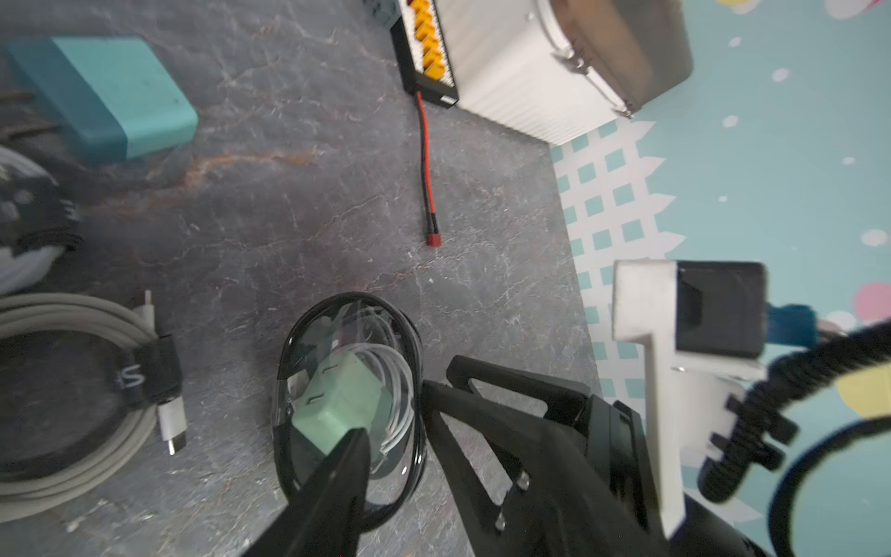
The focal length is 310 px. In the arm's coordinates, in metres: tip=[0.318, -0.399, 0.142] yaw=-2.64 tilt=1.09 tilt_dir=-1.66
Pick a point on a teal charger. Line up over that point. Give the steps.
Teal charger: pixel (103, 87)
Spot straight below the gripper: (284, 423)
Error right in the picture ~ -0.107 m
Error up in the picture ~ 0.127 m
Picture right, in the arm's axes = (cos(yaw), sin(yaw)) = (cos(-2.64), sin(-2.64)) = (-0.877, -0.481)
Picture up, in the arm's axes = (-sin(yaw), cos(yaw)) = (0.481, -0.877)
Move = error right * picture right + error up * picture up = -0.107 * (-0.877, -0.481) + 0.127 * (0.481, -0.877) = (0.155, -0.060) m
New position = tip + move = (0.318, -0.399) + (0.155, -0.060) = (0.473, -0.459) m
Distance to move = sqrt(0.155**2 + (-0.060)**2) = 0.166 m
Lined up to begin with (within 0.02 m)? 0.166 >= 0.02, so no
